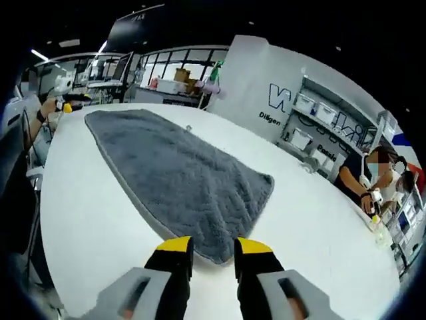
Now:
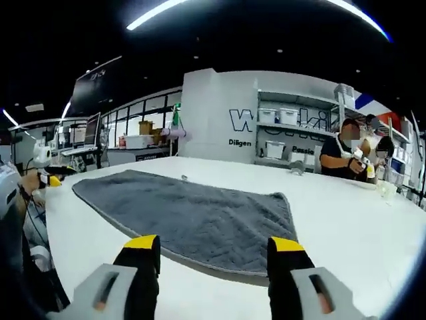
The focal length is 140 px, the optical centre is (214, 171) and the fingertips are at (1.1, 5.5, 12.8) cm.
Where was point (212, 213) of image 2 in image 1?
[189, 166]
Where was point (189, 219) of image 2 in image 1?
[164, 163]
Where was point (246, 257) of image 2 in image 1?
[183, 217]
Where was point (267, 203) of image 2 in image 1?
[252, 180]
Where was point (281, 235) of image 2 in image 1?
[238, 218]
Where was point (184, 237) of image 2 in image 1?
[148, 175]
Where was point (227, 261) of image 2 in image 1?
[164, 212]
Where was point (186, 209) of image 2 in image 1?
[170, 154]
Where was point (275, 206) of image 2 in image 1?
[258, 187]
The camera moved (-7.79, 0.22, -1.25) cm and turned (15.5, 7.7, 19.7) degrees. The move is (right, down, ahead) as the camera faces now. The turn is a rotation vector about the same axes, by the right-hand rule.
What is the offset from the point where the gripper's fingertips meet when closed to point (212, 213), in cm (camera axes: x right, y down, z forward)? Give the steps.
Same point in image 1: (189, 166)
Lens distortion: small
With the camera's turn undone = (189, 166) rotated by (-15.5, -7.7, -19.7) degrees = (174, 217)
Shift in x = 174 − 212 = -38 px
Pixels from centre = 174 − 214 = -40 px
Depth = (focal length × move right − pixels from centre × move ahead) / shift = (140 × (-7.79) − (-40) × (-1.25)) / (-38) = (-1090.6 − 50) / (-38) = -1140.6 / (-38) = 30.0 cm
Right of the camera ≈ -0.6 cm
Down from the camera ≈ 9.2 cm
From the fingertips = (right, down, depth) − fingertips = (-0.6, 9.2, 30.0) − (1.1, 5.5, 12.8) = (-1.7, 3.7, 17.2) cm
Between the fingers? no
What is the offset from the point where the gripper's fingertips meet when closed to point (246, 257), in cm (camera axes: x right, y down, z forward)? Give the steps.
Same point in image 1: (183, 217)
Lens distortion: too large to triangulate
Depth by eye ≈ 16.9 cm
Right of the camera ≈ 4.5 cm
Down from the camera ≈ 12.2 cm
From the fingertips = (right, down, depth) − fingertips = (4.5, 12.2, 16.9) − (1.1, 5.5, 12.8) = (3.4, 6.7, 4.1) cm
Between the fingers? no
